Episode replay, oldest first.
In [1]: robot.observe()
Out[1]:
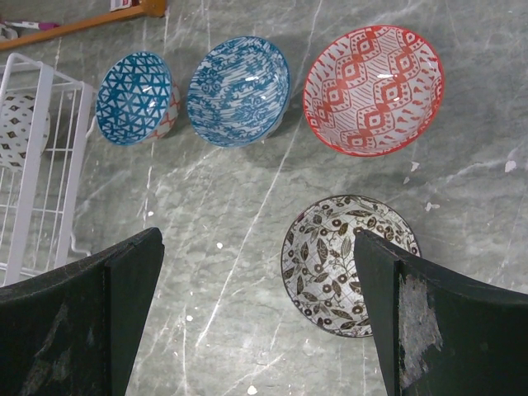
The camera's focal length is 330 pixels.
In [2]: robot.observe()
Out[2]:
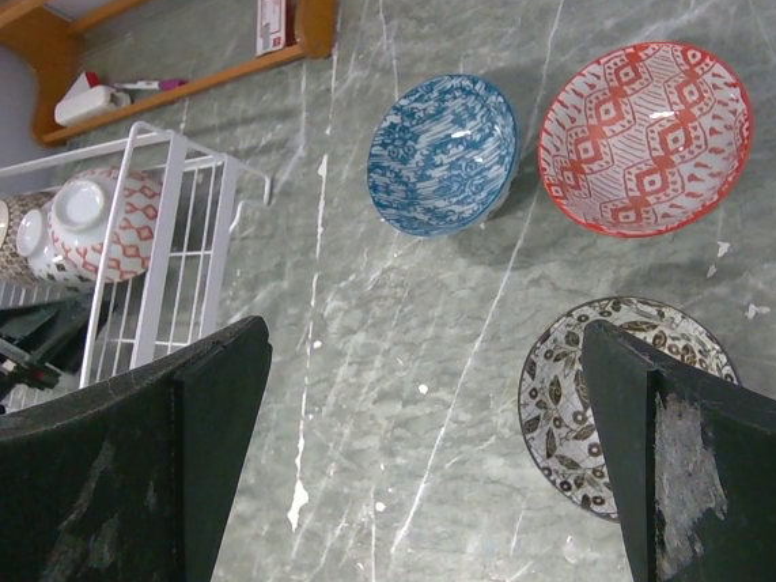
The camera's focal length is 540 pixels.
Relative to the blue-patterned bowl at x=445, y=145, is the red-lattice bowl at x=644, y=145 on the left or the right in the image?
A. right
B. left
A
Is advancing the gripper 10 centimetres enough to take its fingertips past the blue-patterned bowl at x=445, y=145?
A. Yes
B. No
B
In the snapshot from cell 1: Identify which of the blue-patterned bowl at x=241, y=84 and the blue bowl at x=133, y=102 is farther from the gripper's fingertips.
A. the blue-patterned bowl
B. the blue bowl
B
